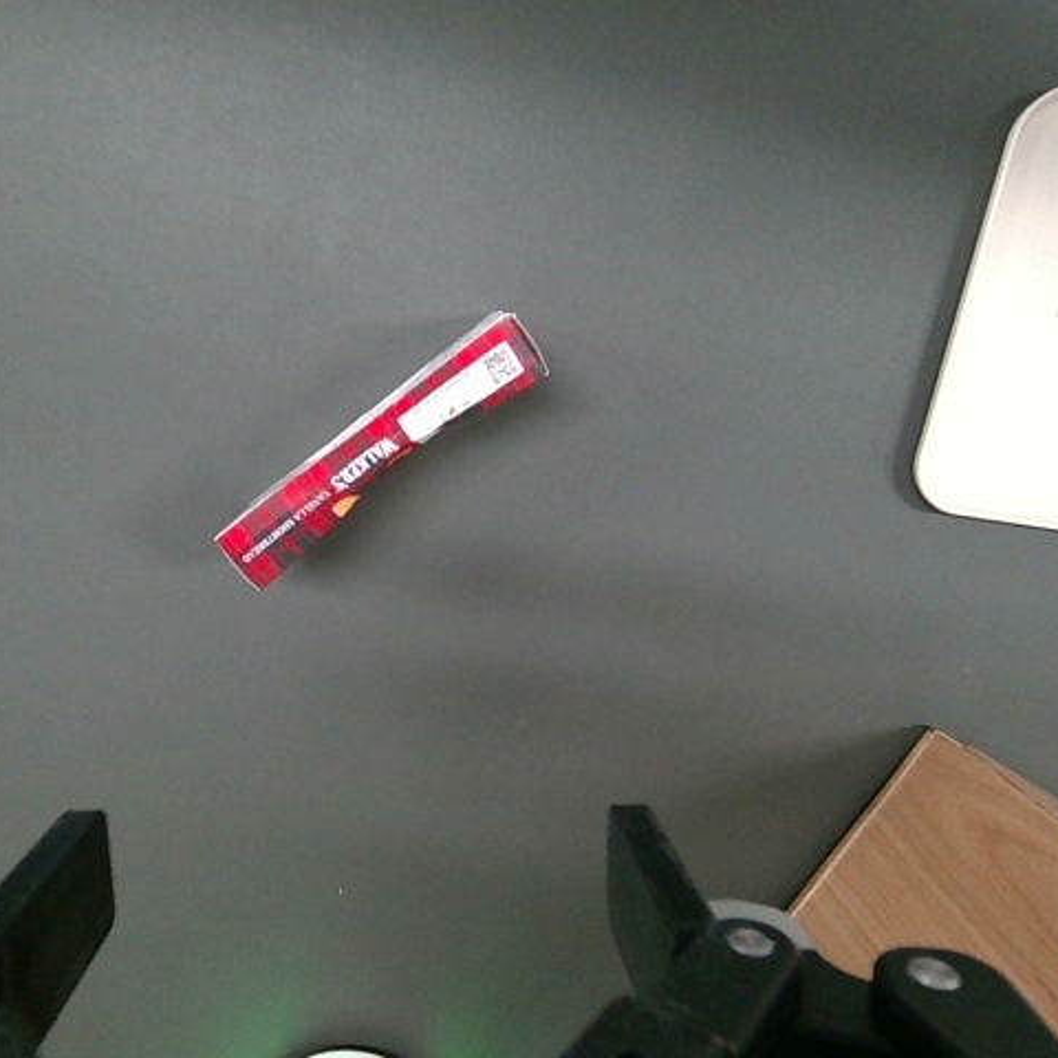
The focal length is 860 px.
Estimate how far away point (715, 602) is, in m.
0.598
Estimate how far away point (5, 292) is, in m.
0.561
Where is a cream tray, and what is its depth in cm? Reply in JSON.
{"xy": [1028, 331], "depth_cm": 54.6}
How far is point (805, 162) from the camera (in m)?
0.528
